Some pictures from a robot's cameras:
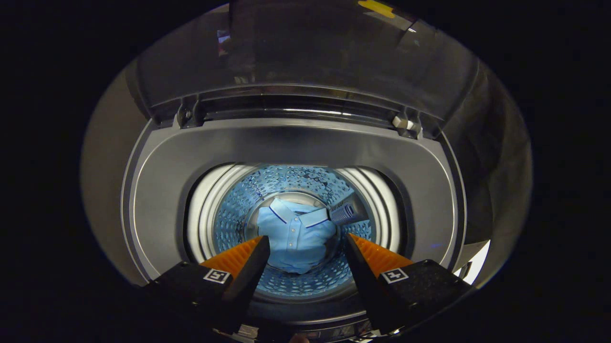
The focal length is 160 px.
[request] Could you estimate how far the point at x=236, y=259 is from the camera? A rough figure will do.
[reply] That's 0.09 m.
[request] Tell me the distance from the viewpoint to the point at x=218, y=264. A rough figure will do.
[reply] About 0.08 m.
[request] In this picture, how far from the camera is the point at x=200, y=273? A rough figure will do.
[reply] Somewhere near 0.06 m.
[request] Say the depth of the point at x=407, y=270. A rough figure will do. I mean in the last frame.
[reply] Maybe 0.06 m.
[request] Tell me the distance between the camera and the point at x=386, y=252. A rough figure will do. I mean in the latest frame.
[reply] 0.10 m from the camera.
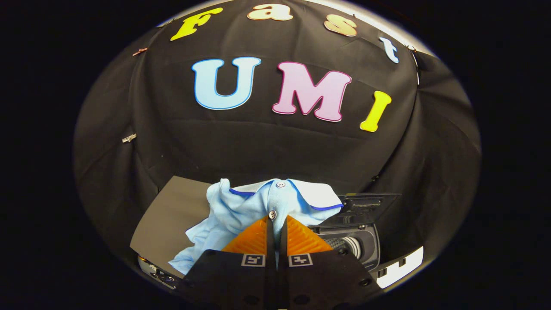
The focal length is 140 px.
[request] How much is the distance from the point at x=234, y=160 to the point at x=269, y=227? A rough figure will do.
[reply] Estimated: 0.72 m.
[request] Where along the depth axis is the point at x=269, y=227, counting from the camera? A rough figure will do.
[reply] Approximately 0.12 m.
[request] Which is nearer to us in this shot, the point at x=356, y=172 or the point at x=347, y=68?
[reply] The point at x=347, y=68 is closer to the camera.
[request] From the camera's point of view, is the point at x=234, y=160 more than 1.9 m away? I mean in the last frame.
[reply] No
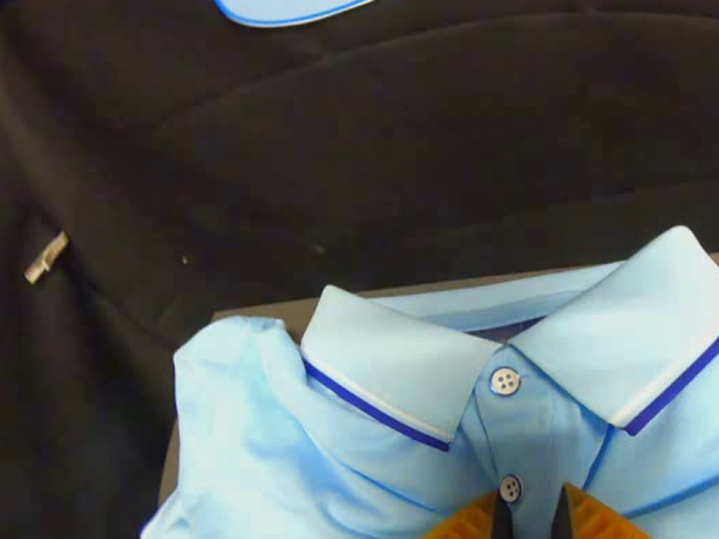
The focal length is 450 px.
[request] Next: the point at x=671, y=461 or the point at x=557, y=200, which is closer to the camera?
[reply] Going with the point at x=671, y=461.
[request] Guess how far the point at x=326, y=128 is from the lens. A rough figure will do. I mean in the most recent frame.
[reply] Maybe 0.61 m.
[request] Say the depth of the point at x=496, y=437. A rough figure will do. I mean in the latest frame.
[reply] Estimated at 0.14 m.
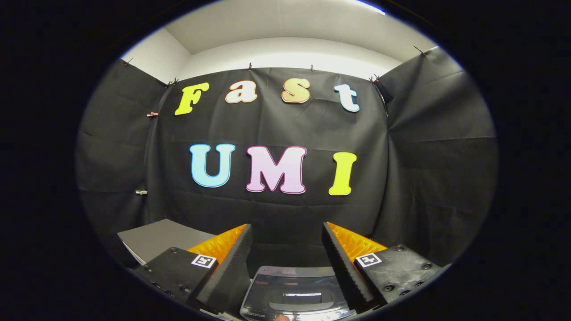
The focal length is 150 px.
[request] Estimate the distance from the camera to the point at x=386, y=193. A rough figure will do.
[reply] Maybe 0.82 m.
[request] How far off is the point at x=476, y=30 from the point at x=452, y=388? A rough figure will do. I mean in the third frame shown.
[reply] Just about 0.50 m.
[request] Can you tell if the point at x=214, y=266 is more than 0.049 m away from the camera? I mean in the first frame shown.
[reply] Yes
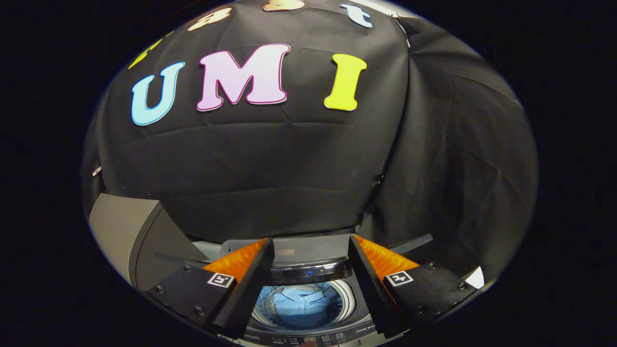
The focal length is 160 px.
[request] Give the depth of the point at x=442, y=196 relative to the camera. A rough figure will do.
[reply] It's roughly 0.51 m from the lens.
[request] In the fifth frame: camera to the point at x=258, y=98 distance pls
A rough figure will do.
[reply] The depth is 0.48 m.
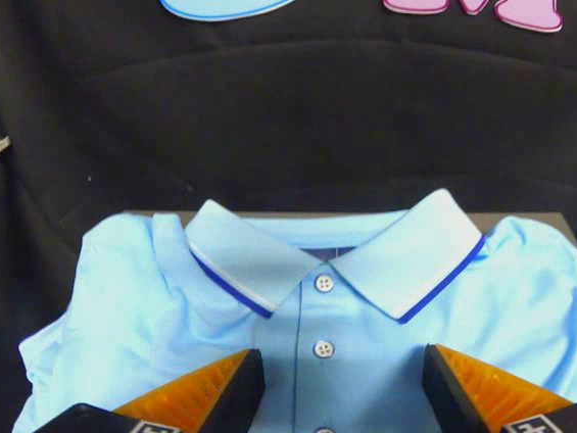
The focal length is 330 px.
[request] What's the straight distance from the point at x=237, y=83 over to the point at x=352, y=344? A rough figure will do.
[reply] The distance is about 0.57 m.
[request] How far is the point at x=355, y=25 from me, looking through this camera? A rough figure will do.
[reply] Around 0.47 m.
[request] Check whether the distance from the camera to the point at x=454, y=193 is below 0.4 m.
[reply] No
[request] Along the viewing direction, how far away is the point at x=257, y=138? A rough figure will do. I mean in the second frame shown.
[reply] Roughly 0.71 m from the viewpoint.
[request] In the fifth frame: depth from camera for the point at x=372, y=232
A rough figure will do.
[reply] Somewhere near 0.93 m.
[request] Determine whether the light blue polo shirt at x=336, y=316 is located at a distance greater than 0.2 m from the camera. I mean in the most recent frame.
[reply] No
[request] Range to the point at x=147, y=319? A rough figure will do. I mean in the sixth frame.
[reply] The depth is 0.17 m.
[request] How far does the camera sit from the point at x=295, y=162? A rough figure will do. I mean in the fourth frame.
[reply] Around 0.86 m.
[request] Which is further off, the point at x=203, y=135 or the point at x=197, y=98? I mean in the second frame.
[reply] the point at x=203, y=135
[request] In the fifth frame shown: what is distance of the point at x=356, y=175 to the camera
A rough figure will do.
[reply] 0.79 m from the camera.
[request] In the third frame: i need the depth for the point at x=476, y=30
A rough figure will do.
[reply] Roughly 0.47 m from the viewpoint.
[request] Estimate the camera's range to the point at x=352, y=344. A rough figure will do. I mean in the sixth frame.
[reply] 0.14 m from the camera.
